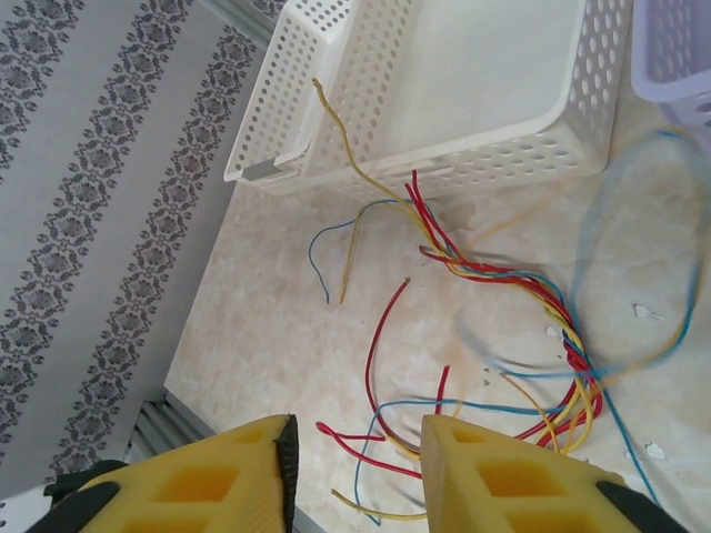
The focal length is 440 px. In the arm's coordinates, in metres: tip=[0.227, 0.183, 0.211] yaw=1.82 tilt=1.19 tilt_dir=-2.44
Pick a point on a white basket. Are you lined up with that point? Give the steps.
White basket: at (474, 93)
Spot straight below the gripper: (656, 485)
Error right in the picture ≈ -0.041 m
Error up in the picture ≈ 0.322 m
Picture right, in the arm's axes = (cos(yaw), sin(yaw)) = (cos(1.82), sin(1.82)) = (-0.247, 0.969)
Picture up, in the arm's axes = (-sin(yaw), cos(yaw)) = (-0.969, -0.247)
Move = error right × picture right + error up × picture up = -0.041 × (-0.247, 0.969) + 0.322 × (-0.969, -0.247) = (-0.302, -0.119) m
Goal = tip + move = (0.227, 0.183) + (-0.302, -0.119) = (-0.075, 0.064) m
Length of the move = √((-0.302)² + (-0.119)²) = 0.325 m
Lined up (within 0.02 m)? 0.325 ≥ 0.02, so no
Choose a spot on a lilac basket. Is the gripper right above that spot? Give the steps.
Lilac basket: at (670, 28)
Spot straight below the gripper: (656, 485)
Error right in the picture ≈ 0.091 m
Error up in the picture ≈ 0.206 m
Picture right, in the arm's axes = (cos(yaw), sin(yaw)) = (cos(1.82), sin(1.82)) = (-0.247, 0.969)
Picture up, in the arm's axes = (-sin(yaw), cos(yaw)) = (-0.969, -0.247)
Move = error right × picture right + error up × picture up = 0.091 × (-0.247, 0.969) + 0.206 × (-0.969, -0.247) = (-0.222, 0.037) m
Goal = tip + move = (0.227, 0.183) + (-0.222, 0.037) = (0.005, 0.220) m
Length of the move = √((-0.222)² + 0.037²) = 0.225 m
Lined up (within 0.02 m)? 0.225 ≥ 0.02, so no
